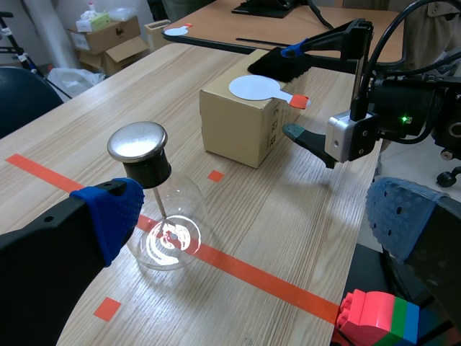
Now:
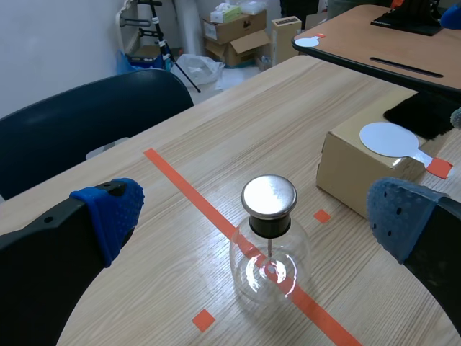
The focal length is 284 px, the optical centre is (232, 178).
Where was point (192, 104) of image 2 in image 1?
[62, 102]
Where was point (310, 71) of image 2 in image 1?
[183, 55]
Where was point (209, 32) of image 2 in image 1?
[79, 42]
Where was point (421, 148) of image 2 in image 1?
[282, 90]
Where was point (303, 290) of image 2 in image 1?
[209, 245]
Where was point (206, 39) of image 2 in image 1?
[78, 51]
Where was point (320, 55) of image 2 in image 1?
[190, 41]
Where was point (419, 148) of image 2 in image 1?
[281, 89]
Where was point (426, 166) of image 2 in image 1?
[289, 102]
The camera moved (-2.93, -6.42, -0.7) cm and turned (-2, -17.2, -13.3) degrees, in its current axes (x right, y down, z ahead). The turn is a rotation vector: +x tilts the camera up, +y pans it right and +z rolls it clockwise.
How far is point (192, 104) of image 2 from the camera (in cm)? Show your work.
Match in image 1: (62, 102)
Lens distortion: small
Corrected for the turn = (62, 102) rotated by (2, 17.2, 13.3) degrees = (181, 76)
Disparity in y = 76 − 104 = -28 px
Pixels from centre = 76 − 178 = -102 px
Depth = (focal length × move down − pixels from centre × move ahead) ÷ disparity = (284 × (-6.42) − (-102) × (-0.7)) ÷ (-28) = (-1823.28 − 71.4) ÷ (-28) = -1894.68 ÷ (-28) = 67.7 cm
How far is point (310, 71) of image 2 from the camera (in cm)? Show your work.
Match in image 1: (183, 55)
Lens distortion: small
Corrected for the turn = (183, 55) rotated by (2, 17.2, 13.3) degrees = (300, 44)
Disparity in y = 44 − 71 = -27 px
Pixels from centre = 44 − 178 = -134 px
Depth = (focal length × move down − pixels from centre × move ahead) ÷ disparity = (284 × (-6.42) − (-134) × (-0.7)) ÷ (-27) = (-1823.28 − 93.8) ÷ (-27) = -1917.08 ÷ (-27) = 71.0 cm
